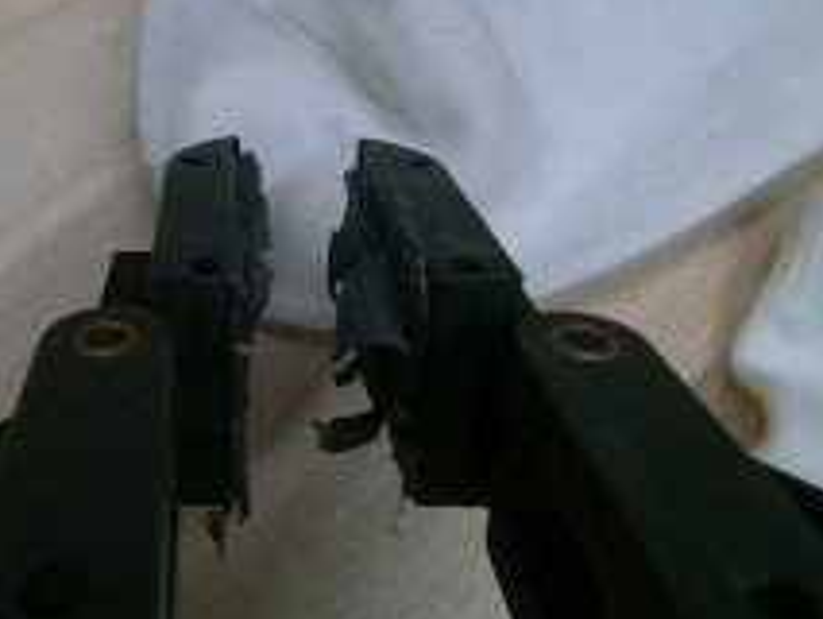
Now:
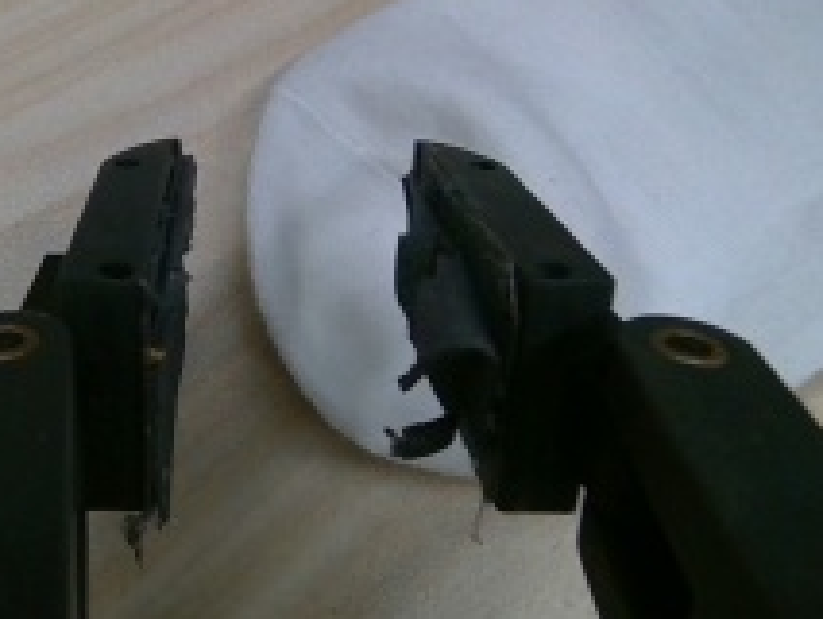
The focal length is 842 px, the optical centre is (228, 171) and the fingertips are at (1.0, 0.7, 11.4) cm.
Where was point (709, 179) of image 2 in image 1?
[616, 38]
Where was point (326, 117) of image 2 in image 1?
out of view
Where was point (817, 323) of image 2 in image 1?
[710, 172]
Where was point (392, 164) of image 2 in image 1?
[292, 14]
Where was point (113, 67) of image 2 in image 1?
out of view
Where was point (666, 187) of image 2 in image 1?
[573, 45]
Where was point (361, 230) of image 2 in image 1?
[255, 79]
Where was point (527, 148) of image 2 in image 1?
[430, 3]
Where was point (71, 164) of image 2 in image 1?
out of view
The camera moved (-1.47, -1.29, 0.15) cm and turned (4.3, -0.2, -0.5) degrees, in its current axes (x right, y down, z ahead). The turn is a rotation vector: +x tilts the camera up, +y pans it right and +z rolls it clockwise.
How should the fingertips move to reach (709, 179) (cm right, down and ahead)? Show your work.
Same point in image 1: (616, 38)
Lens distortion: small
Without the rotation = (616, 38) rotated by (-4.3, 0.2, 0.5) degrees = (617, 105)
Disparity in x = 617 - 709 = -92 px
Pixels from centre = 617 - 228 = 389 px
Depth = (focal length · move right - pixels from centre · move ahead) / disparity = (842 · (-1.47) - 389 · 0.15) / (-92) = (-1237.74 - 58.35) / (-92) = -1296.09 / (-92) = 14.1 cm
Right of the camera = (x - centre x) · depth / focal length = (709 - 228) · 14.1 / 842 = 8.1 cm
Down from the camera = (y - centre y) · depth / focal length = (179 - 171) · 14.1 / 842 = 0.1 cm
Offset = (right, down, depth) - fingertips = (8.1, 0.1, 14.1) - (1.0, 0.7, 11.4) = (7.1, -0.6, 2.7) cm
Between the fingers? no
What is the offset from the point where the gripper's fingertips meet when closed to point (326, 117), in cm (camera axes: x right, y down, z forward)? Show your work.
Same point in image 1: out of view, so can't triangulate
Depth by eye ≈ 11.9 cm
Right of the camera = (x - centre x) · depth / focal length = (326 - 228) · 11.9 / 842 = 1.4 cm
Down from the camera = (y - centre y) · depth / focal length = (117 - 171) · 11.9 / 842 = -0.8 cm
Offset = (right, down, depth) - fingertips = (1.4, -0.8, 11.9) - (1.0, 0.7, 11.4) = (0.4, -1.5, 0.5) cm
Between the fingers? maybe
